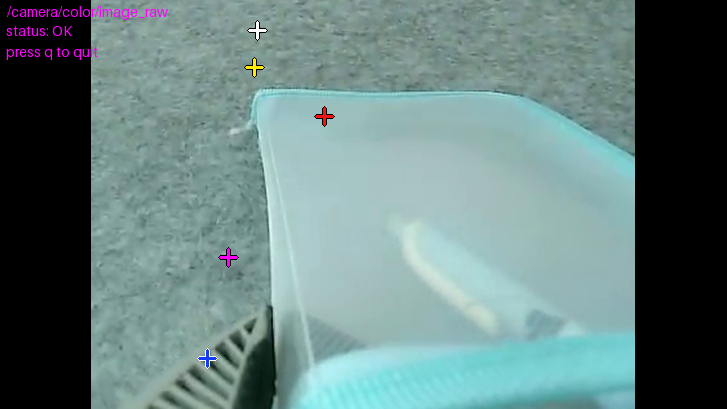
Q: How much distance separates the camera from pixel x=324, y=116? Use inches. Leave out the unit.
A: 10.9
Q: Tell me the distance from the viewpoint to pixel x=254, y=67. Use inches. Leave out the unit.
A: 12.6
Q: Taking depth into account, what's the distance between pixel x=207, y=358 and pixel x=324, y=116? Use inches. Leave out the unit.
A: 7.3
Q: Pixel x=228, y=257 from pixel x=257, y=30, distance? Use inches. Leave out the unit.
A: 6.6
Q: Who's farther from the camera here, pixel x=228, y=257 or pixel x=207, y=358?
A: pixel x=228, y=257
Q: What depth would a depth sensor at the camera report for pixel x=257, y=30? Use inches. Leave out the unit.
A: 13.6
